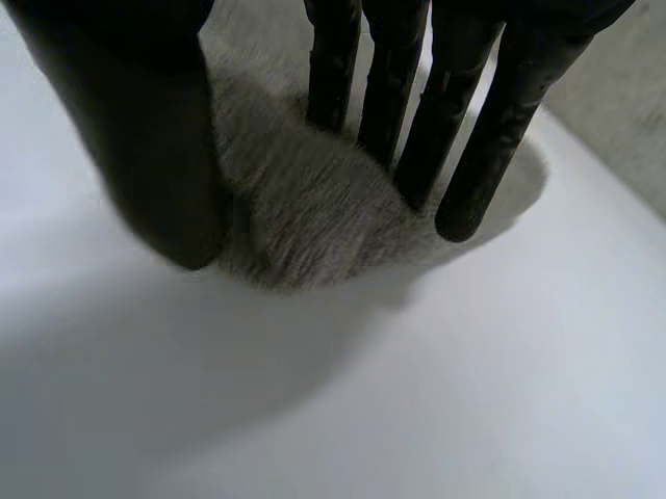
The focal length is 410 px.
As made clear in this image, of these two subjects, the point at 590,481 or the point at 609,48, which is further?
the point at 609,48

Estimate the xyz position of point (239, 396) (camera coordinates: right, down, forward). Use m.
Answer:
(-0.026, 0.044, 0.120)

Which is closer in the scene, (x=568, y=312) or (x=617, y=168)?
(x=568, y=312)

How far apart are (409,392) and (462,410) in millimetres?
22

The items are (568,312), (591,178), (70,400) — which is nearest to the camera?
(70,400)

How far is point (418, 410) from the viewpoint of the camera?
13.7cm

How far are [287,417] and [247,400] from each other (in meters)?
0.013

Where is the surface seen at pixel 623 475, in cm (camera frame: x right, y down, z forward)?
(11.9, 9.3, 16.5)

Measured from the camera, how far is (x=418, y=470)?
12.3cm

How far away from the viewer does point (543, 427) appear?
160 mm

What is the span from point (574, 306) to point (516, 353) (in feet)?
0.244

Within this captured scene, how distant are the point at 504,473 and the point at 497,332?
59 millimetres

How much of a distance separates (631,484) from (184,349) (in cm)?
18.2

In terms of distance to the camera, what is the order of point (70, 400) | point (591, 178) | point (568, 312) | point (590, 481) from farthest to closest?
point (591, 178) → point (568, 312) → point (590, 481) → point (70, 400)

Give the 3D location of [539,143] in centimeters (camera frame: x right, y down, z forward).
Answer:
(25.4, -12.3, 49.2)

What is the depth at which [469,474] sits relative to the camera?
0.432 ft

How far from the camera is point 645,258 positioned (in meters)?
0.417

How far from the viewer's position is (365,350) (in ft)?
0.469

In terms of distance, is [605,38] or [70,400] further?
[605,38]

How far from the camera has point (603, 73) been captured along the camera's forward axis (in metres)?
0.538

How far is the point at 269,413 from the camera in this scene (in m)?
0.120

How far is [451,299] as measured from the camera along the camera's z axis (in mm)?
176

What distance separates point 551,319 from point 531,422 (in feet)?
0.207
